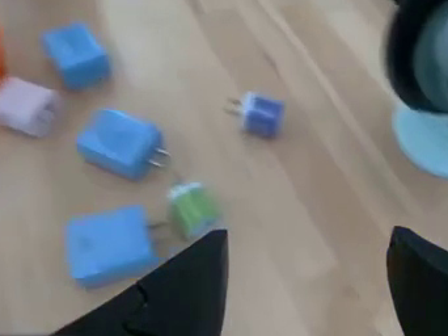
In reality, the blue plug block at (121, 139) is 5.9 centimetres wide.
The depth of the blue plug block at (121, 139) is 35.3 centimetres.
